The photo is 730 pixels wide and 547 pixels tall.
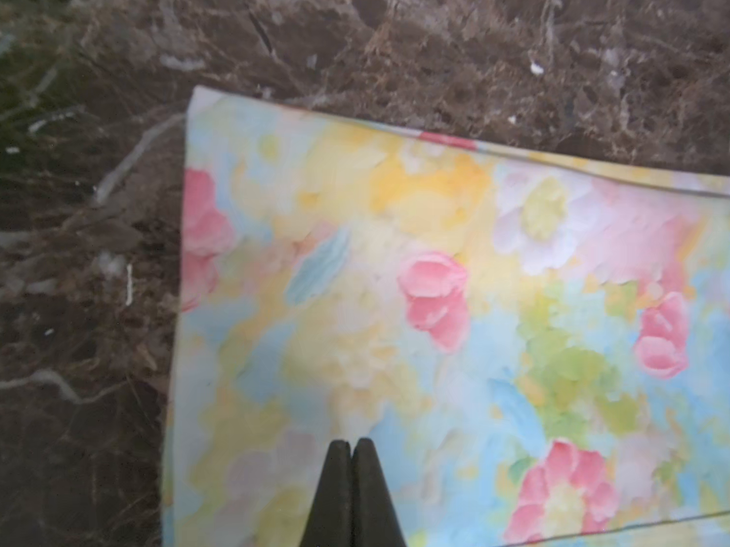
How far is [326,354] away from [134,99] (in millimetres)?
107

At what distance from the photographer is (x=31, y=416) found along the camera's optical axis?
94mm

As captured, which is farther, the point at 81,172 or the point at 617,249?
the point at 617,249

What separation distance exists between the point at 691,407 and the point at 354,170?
171 mm

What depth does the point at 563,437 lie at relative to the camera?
0.424 ft

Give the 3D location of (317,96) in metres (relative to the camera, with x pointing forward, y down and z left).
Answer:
(0.131, -0.066, 0.019)

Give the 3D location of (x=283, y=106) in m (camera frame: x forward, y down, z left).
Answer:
(0.127, -0.061, 0.032)

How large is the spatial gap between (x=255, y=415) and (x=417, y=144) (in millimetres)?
110

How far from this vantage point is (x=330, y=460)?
0.083 meters

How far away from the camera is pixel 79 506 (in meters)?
0.094

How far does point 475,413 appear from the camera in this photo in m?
0.120

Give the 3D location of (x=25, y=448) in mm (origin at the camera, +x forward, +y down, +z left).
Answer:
(92, 49, 101)

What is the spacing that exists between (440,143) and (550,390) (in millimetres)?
103

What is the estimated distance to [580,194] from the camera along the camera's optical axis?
145 mm

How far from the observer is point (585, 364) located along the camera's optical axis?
0.136 metres

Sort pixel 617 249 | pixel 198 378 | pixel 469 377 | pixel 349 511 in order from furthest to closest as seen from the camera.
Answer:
pixel 617 249 > pixel 469 377 > pixel 198 378 > pixel 349 511

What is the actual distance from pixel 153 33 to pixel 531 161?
0.528 ft

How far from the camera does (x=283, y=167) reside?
11.3 centimetres

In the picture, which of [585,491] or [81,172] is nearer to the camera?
[81,172]

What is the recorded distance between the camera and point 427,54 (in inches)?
5.85

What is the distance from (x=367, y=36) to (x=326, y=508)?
159 millimetres

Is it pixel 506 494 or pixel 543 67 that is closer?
pixel 506 494

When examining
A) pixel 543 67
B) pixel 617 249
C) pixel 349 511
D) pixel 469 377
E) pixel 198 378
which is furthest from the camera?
pixel 543 67
